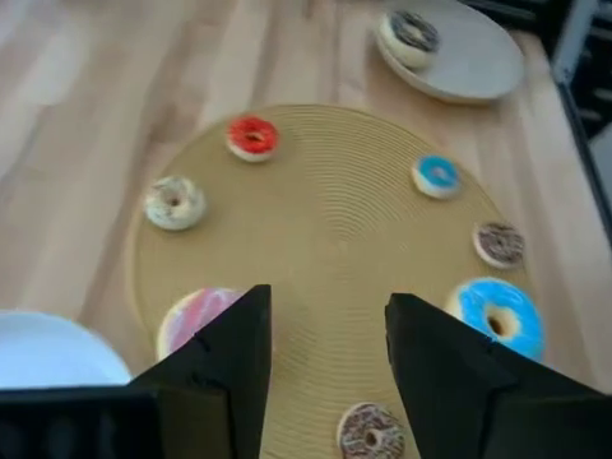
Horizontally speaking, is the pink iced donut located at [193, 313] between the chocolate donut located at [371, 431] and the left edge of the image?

yes

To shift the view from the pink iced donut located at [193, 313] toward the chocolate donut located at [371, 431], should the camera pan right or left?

right

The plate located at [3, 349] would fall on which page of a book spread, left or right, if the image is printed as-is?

left

